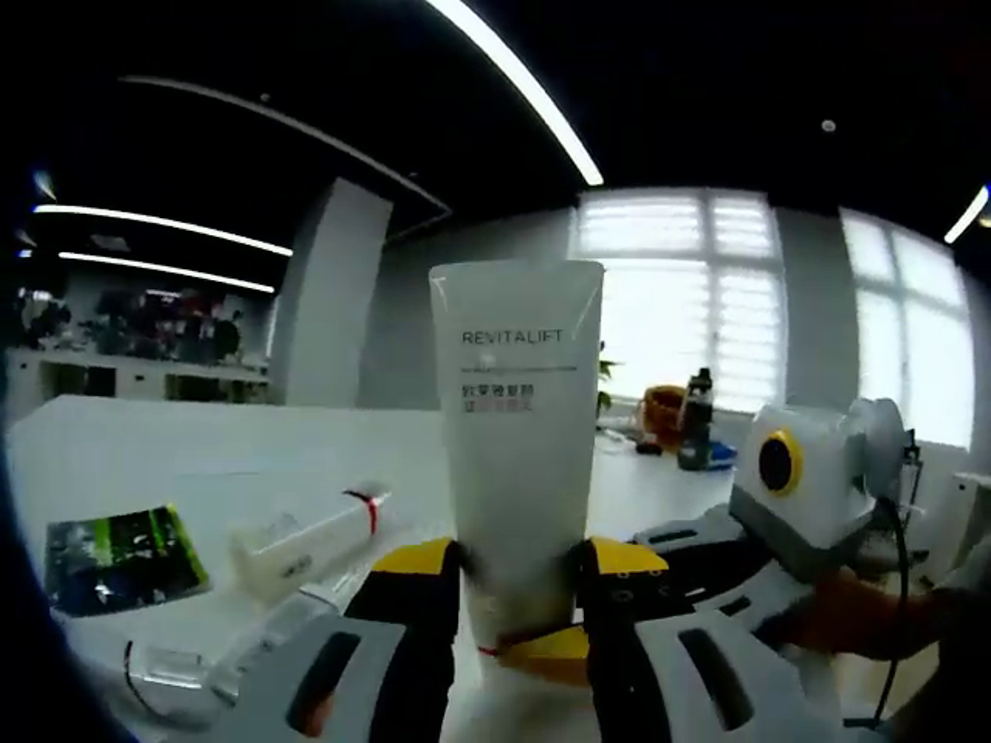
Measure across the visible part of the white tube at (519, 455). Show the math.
Real span ~ 3.9 cm
Edges: (448, 455), (590, 455)
Span in pixels = 590 - 448 = 142 px
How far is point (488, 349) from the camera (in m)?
0.079
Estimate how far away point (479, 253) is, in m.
2.989
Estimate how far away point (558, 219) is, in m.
2.572
